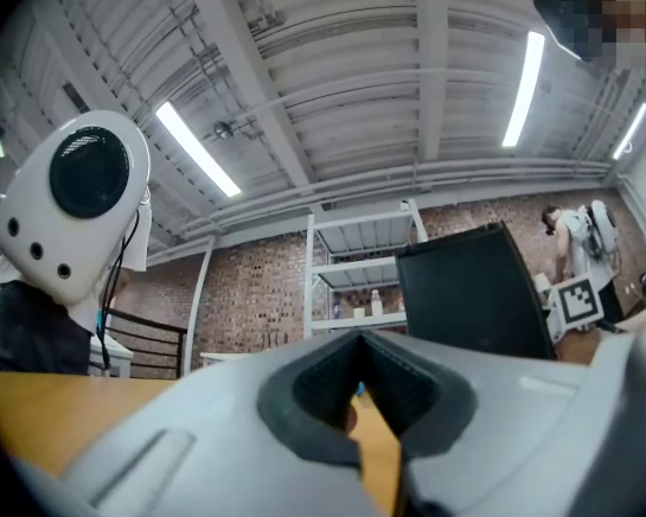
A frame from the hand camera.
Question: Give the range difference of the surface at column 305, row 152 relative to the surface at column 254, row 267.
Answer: -0.37 metres

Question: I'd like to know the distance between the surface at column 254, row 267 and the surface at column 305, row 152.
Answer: 1.60 metres

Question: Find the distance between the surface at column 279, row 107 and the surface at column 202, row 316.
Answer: 2.61 metres

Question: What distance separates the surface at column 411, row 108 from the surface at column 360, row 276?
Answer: 1.87 metres

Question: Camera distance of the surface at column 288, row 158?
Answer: 1.74 metres

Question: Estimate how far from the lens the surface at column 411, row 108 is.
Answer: 1.38 metres

